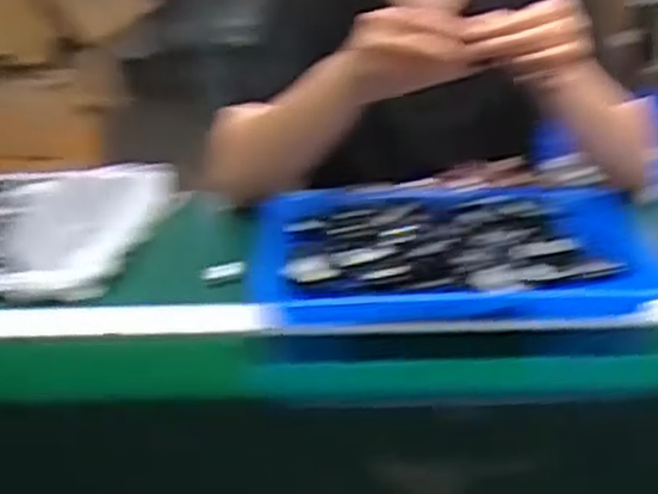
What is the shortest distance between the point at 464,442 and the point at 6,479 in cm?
49.2

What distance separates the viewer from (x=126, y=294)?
788 mm

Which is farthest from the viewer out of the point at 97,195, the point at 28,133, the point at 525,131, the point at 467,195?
the point at 28,133

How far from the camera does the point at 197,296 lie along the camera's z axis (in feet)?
2.543

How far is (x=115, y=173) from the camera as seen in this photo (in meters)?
1.014

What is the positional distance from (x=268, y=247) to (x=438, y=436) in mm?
368

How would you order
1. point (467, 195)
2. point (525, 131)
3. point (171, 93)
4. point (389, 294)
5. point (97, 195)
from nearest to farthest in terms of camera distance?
point (389, 294) < point (467, 195) < point (97, 195) < point (525, 131) < point (171, 93)

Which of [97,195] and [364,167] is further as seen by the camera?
[364,167]

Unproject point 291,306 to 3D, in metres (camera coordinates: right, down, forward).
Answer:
(-0.031, 0.048, 0.744)

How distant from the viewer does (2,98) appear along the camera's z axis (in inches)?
77.20

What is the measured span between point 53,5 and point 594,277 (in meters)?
1.450

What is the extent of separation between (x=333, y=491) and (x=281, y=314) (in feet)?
1.178

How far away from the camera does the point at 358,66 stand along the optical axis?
796mm

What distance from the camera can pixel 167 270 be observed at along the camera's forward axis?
2.642 ft

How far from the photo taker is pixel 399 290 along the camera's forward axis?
0.739 meters

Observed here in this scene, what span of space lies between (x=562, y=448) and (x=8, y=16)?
4.706 ft

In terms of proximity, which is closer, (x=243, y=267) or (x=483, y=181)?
(x=243, y=267)

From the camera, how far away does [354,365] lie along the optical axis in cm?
74.2

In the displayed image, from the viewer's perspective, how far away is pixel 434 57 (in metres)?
0.746

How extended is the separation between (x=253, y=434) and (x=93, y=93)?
121.7 cm

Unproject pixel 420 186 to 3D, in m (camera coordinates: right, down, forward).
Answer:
(0.091, -0.060, 0.902)

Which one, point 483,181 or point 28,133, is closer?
point 483,181

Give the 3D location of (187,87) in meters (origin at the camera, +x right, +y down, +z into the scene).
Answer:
(-0.358, -0.403, 2.298)
